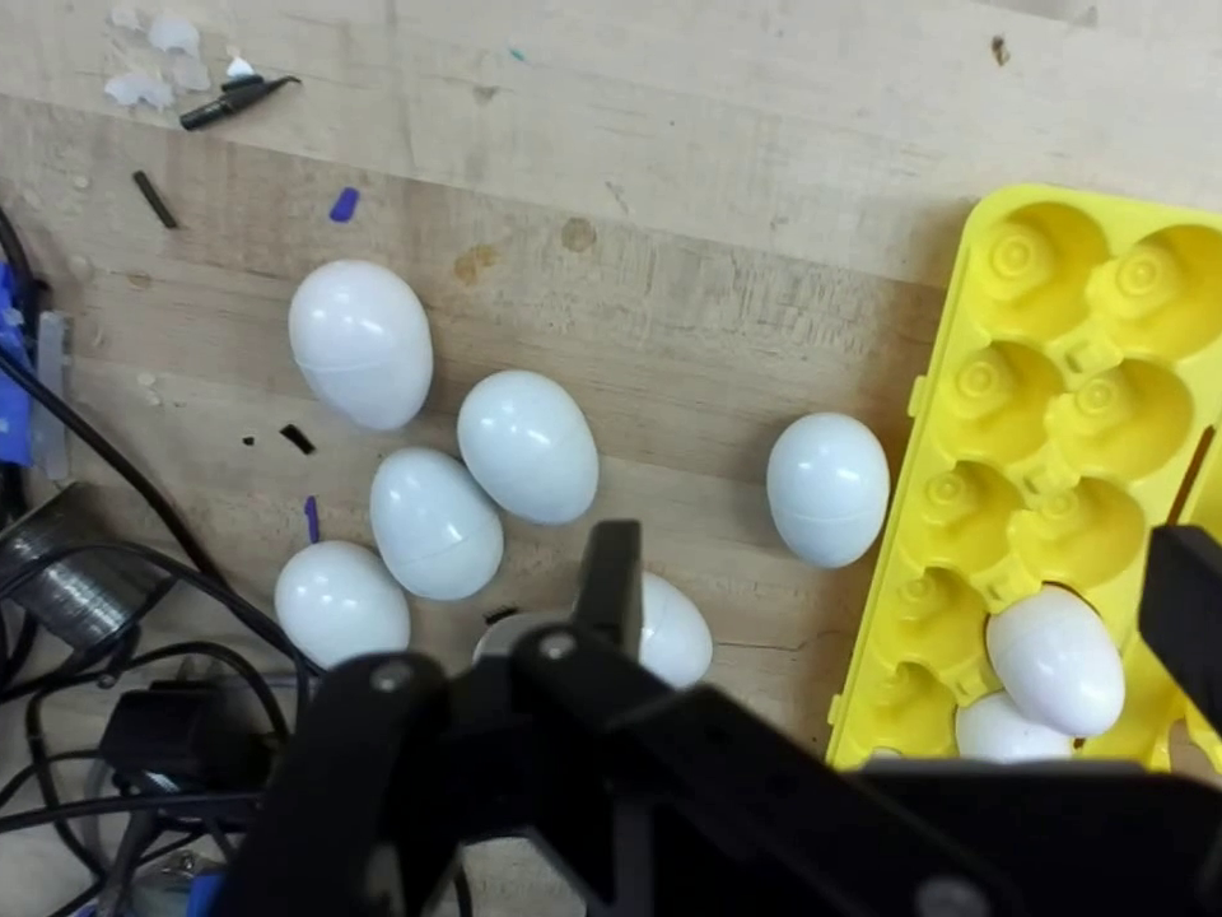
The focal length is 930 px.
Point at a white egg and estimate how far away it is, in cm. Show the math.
Location: (435, 524)
Edges: (383, 462), (479, 589)
Size in the image = √((479 − 383)² + (589 − 462)²) = 159 px
Physical size ≈ 6.0 cm
Depth = focal length × physical size ÷ size in the image = 930 × 6.0 ÷ 159 = 35.1 cm
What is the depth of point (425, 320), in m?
0.35
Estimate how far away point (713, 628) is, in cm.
40.8
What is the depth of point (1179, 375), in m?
0.32
